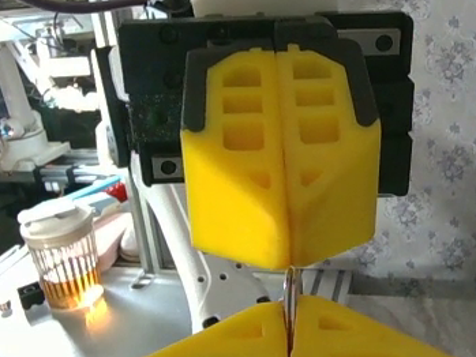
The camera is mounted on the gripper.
**Starting from the centre of the picture, which direction leads toward the white lid, left or right?**
left

**Would someone who claims the white lid lies left of the image centre be mistaken?**
no

